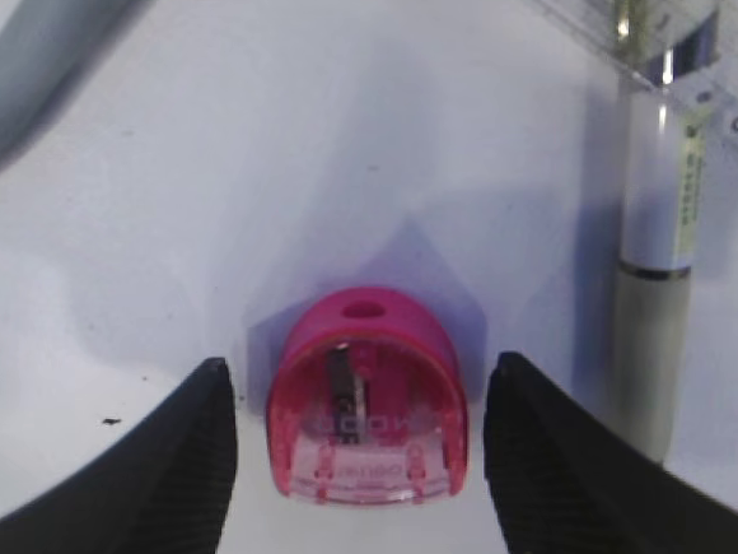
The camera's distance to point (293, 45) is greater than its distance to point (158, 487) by 1.1 inches.
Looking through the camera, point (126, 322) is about 5.0 inches away.
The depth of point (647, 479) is 3.1 inches.
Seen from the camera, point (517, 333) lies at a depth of 4.9 inches.
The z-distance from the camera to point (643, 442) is 4.8 inches.
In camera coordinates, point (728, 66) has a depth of 3.7 inches.
